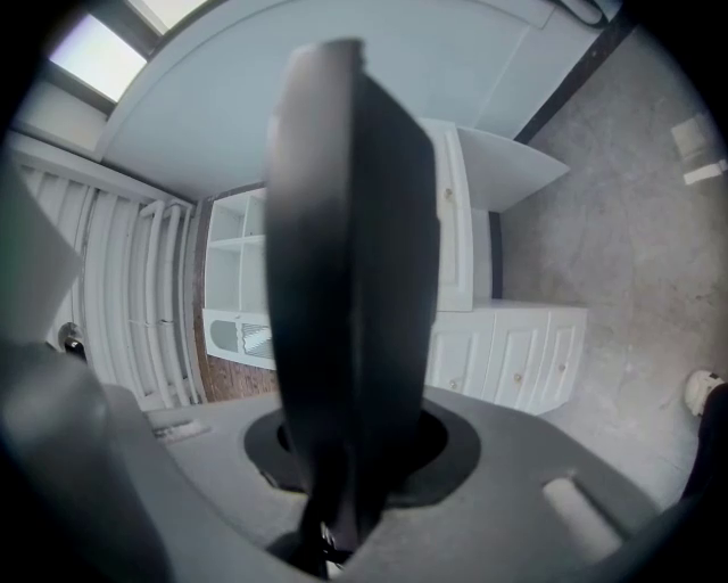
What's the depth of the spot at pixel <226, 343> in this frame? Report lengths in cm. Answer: 84.2 cm
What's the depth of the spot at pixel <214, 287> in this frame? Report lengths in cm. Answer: 90.0 cm
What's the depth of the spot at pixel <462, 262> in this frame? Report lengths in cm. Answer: 38.8 cm
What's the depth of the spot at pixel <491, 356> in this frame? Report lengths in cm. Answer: 39.6 cm
